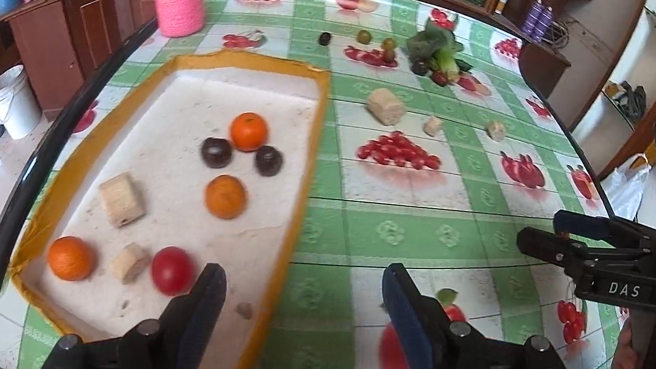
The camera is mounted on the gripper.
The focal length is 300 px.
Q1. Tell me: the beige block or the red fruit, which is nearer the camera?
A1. The red fruit, it seems.

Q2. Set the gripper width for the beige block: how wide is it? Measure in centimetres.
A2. My estimate is 4.4 centimetres.

